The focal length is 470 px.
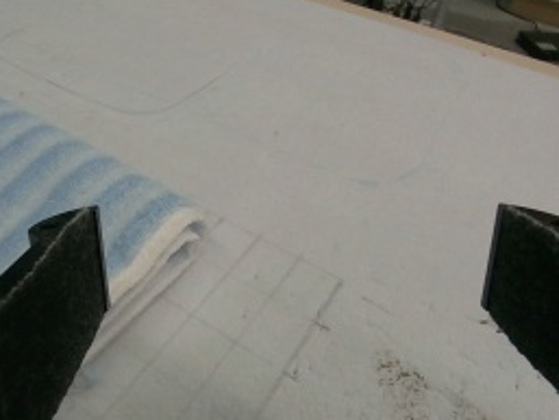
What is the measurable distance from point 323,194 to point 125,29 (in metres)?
0.209

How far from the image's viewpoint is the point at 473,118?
0.298 m

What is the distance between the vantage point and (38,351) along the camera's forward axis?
72 millimetres

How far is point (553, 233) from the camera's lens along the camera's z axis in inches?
3.28

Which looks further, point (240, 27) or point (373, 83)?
point (240, 27)

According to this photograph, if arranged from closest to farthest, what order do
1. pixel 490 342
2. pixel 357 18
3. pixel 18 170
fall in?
1. pixel 490 342
2. pixel 18 170
3. pixel 357 18

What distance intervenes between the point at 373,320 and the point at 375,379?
0.078 ft

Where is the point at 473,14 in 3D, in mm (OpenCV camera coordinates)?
(881, -897, 2229)

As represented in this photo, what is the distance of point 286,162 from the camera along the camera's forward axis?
0.244m

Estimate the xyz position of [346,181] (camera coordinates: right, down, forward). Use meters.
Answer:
(0.033, -0.014, 0.238)

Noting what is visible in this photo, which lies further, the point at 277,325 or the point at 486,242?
the point at 486,242

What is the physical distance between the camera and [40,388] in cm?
7.2

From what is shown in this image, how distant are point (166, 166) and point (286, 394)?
0.125 metres

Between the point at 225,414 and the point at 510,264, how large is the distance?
97 millimetres

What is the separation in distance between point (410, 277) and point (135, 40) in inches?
9.65

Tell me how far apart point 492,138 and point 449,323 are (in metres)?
0.144

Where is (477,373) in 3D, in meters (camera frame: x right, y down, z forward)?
(0.069, 0.057, 0.170)

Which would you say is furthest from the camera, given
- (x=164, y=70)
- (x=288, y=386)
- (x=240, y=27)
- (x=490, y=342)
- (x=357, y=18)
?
(x=357, y=18)

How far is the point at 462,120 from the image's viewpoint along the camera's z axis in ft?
0.962

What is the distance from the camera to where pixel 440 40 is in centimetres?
37.9

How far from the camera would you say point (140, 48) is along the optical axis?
0.314 m

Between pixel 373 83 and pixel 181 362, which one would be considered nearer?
pixel 181 362

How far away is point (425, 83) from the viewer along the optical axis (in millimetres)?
324
